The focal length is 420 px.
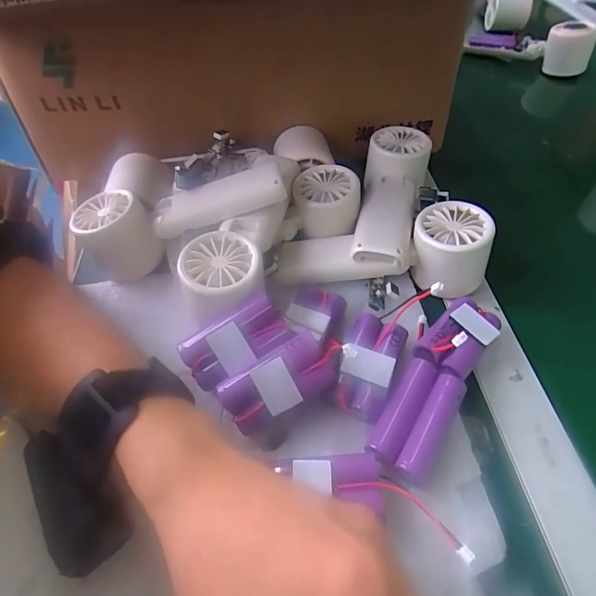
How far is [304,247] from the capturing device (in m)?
0.338

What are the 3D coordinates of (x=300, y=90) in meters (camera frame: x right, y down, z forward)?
(0.003, -0.252, 0.499)

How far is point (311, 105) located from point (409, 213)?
10.88 inches

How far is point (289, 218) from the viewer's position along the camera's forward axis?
0.343 meters

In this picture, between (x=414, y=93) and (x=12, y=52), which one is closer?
(x=12, y=52)

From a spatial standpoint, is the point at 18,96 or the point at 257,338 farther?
the point at 18,96

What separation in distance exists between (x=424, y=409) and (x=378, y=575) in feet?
0.386

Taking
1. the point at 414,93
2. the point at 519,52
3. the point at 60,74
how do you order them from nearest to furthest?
the point at 60,74, the point at 414,93, the point at 519,52

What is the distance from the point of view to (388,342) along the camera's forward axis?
278 mm

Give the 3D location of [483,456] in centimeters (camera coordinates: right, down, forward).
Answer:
(11.2, 9.5, 26.2)

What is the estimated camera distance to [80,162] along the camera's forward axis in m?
0.418

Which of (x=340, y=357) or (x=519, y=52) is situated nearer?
(x=340, y=357)

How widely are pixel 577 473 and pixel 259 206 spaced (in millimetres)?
262

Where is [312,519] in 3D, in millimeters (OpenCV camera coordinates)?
(5, 83, 162)

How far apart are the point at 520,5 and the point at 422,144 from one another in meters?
0.507

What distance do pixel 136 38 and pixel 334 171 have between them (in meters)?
0.211

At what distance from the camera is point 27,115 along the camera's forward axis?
37.2cm

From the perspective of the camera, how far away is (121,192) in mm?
323

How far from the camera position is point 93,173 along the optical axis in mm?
429

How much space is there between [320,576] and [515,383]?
20.6 cm

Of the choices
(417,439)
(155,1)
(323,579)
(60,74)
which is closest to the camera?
(323,579)

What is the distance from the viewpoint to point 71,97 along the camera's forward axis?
351 mm

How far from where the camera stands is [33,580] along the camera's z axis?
0.205 meters
